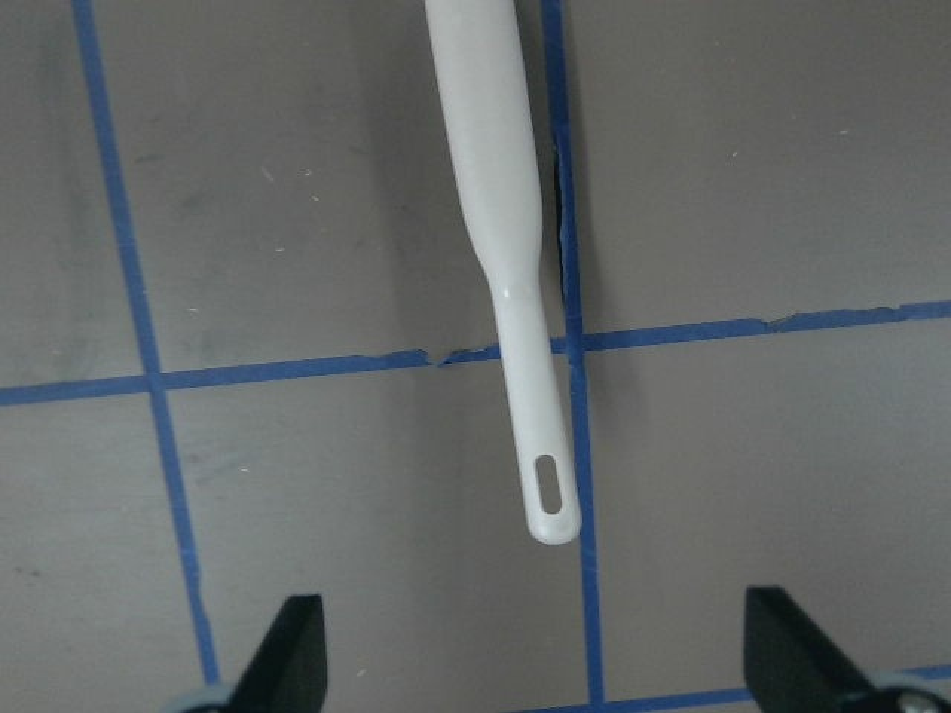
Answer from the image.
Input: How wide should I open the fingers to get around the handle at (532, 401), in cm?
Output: ~2.3 cm
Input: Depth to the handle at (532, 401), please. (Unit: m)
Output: ~0.318 m
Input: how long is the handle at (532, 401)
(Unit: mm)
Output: ~120 mm
